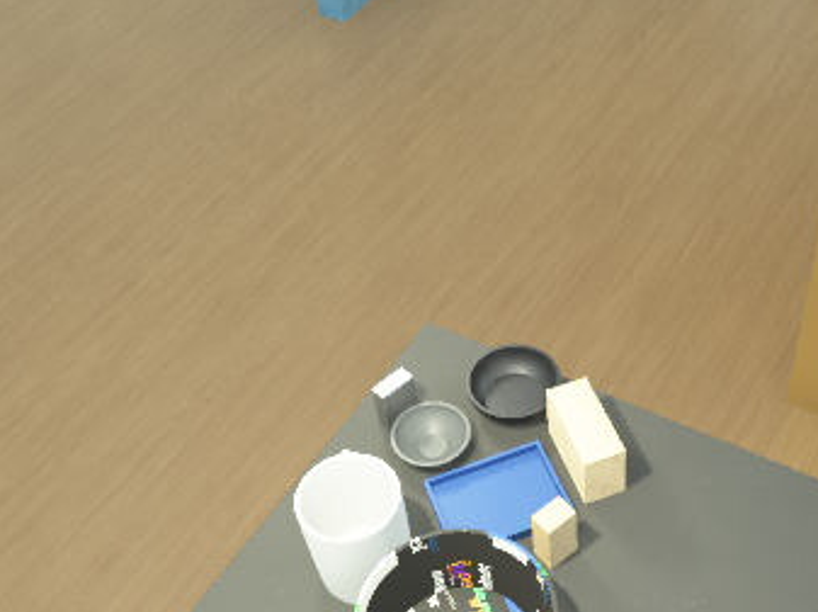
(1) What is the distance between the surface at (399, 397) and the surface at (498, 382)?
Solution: Roughly 12.2 cm
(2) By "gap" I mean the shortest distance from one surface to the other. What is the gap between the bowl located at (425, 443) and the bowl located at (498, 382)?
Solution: Roughly 1.4 cm
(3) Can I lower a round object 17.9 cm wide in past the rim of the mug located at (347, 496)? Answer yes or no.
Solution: No
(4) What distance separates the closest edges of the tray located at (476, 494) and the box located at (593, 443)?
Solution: Roughly 1.6 cm
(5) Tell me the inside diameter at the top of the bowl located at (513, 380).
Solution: Roughly 9.8 cm
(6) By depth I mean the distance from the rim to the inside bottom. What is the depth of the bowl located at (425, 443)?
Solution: Roughly 2.4 cm
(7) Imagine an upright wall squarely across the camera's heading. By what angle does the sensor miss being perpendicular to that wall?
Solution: Roughly 44 degrees
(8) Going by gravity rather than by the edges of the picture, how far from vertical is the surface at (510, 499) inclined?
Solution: Roughly 90 degrees
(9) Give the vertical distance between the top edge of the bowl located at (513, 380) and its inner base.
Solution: Roughly 2.9 cm
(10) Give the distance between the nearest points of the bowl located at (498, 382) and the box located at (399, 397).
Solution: Roughly 5.5 cm
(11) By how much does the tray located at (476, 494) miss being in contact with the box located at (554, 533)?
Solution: Roughly 0.9 cm
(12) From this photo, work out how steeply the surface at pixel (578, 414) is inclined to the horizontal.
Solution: Roughly 1 degree
